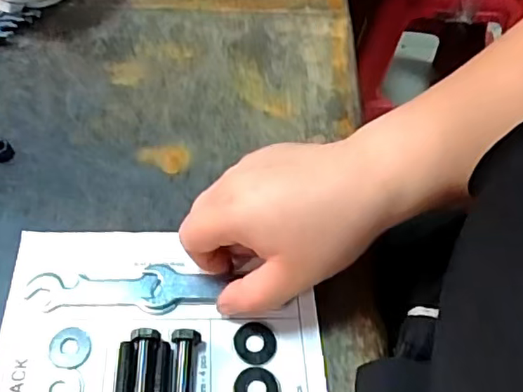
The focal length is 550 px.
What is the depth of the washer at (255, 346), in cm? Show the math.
Opposite edges: (233, 342), (276, 342)
True size ≈ 2.5 cm
Size in pixels = 276 - 233 = 43 px
Depth = focal length * true size / size in pixels = 550 * 2.5 / 43 = 32.0 cm
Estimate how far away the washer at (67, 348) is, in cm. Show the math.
Opposite edges: (48, 348), (91, 348)
True size ≈ 2.5 cm
Size in pixels = 91 - 48 = 43 px
Depth = focal length * true size / size in pixels = 550 * 2.5 / 43 = 32.0 cm
